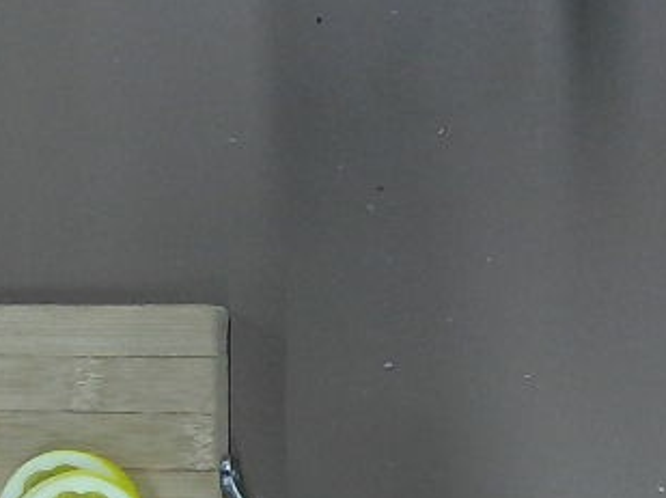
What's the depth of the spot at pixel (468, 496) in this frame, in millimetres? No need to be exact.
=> 383 millimetres
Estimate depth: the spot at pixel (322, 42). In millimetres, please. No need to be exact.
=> 409 millimetres
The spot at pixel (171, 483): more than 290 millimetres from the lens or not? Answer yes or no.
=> Yes
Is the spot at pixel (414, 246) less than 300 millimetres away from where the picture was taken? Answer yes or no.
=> No
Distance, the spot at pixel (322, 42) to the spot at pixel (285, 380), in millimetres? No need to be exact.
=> 137 millimetres
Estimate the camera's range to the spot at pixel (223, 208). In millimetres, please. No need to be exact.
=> 412 millimetres
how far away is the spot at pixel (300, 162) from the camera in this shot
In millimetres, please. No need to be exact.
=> 407 millimetres
